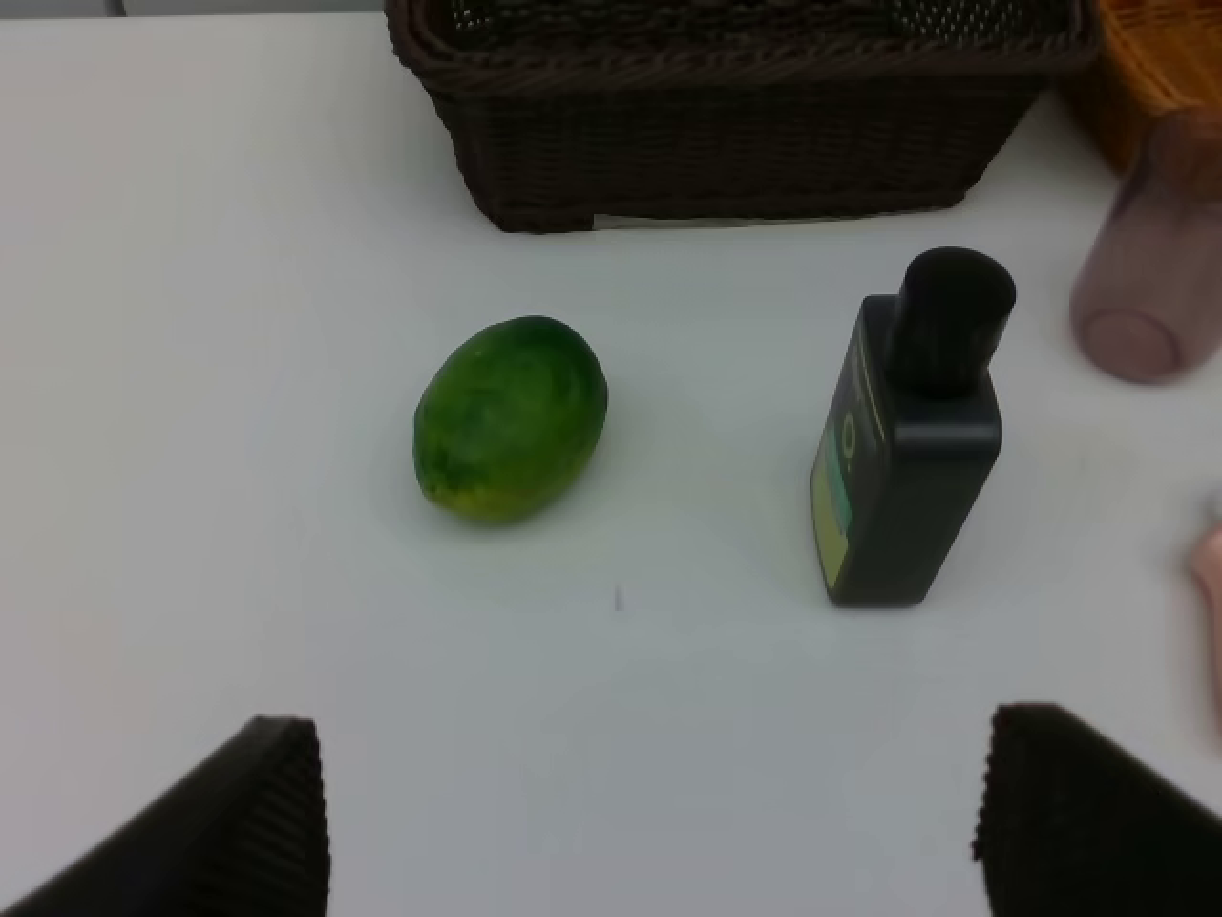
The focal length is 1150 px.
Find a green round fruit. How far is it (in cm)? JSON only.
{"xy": [512, 417], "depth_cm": 39.2}
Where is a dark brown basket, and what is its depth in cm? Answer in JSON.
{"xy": [726, 136], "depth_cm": 48.4}
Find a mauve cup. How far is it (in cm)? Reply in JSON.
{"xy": [1144, 266], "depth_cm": 45.9}
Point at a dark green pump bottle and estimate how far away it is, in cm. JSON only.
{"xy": [915, 436], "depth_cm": 34.3}
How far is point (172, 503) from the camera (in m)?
0.437
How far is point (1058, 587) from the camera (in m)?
0.443
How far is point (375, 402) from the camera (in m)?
0.472
